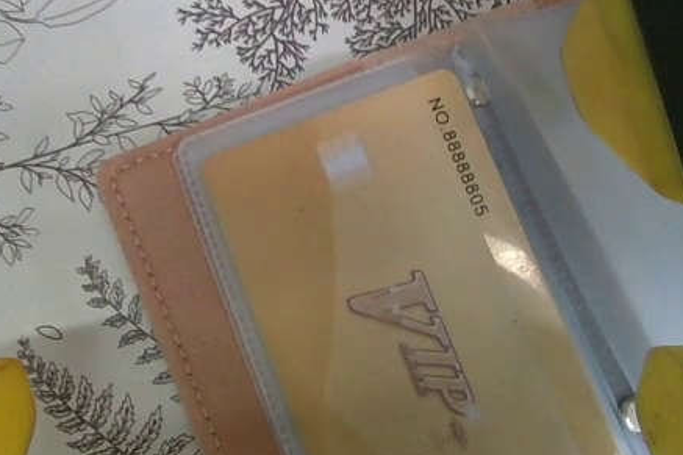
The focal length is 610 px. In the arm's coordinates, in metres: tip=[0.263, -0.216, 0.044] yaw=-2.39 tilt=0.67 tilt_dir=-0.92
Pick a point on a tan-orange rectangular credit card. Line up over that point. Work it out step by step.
Tan-orange rectangular credit card: at (427, 366)
Where the gripper would land: (325, 368)
Gap right in the picture ≈ 0.019 m
Gap up in the picture ≈ 0.000 m
Picture right, in the arm's axes = (cos(yaw), sin(yaw)) = (cos(-2.39), sin(-2.39)) = (-0.731, -0.683)
Picture up, in the arm's axes = (-sin(yaw), cos(yaw)) = (0.683, -0.731)
Move = gap right × picture right + gap up × picture up = 0.019 × (-0.731, -0.683) + 0.000 × (0.683, -0.731) = (-0.014, -0.013) m
Target = tip + move = (0.263, -0.216) + (-0.014, -0.013) = (0.249, -0.229) m
Length of the move = √((-0.014)² + (-0.013)²) = 0.019 m
Already lined up (within 0.02 m)? 0.019 < 0.02, so yes
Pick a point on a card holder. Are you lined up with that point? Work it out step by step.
Card holder: at (388, 354)
Where the gripper would land: (325, 368)
Gap right in the picture ≈ 0.012 m
Gap up in the picture ≈ 0.003 m
Picture right, in the arm's axes = (cos(yaw), sin(yaw)) = (cos(-2.39), sin(-2.39)) = (-0.731, -0.683)
Picture up, in the arm's axes = (-sin(yaw), cos(yaw)) = (0.683, -0.731)
Move = gap right × picture right + gap up × picture up = 0.012 × (-0.731, -0.683) + 0.003 × (0.683, -0.731) = (-0.007, -0.010) m
Target = tip + move = (0.263, -0.216) + (-0.007, -0.010) = (0.256, -0.226) m
Length of the move = √((-0.007)² + (-0.010)²) = 0.012 m
Lined up (within 0.02 m)? 0.012 < 0.02, so yes
